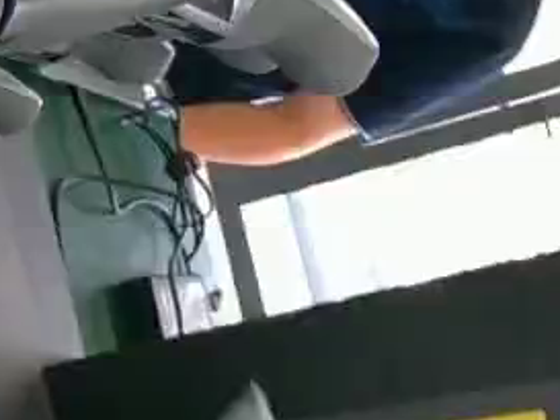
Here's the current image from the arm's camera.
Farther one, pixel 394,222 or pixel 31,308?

Pixel 394,222

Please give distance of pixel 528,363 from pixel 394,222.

Around 3.23 meters

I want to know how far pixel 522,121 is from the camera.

Around 3.49 meters

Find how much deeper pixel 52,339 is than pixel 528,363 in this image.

Around 0.08 meters

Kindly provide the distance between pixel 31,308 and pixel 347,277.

Around 3.20 meters

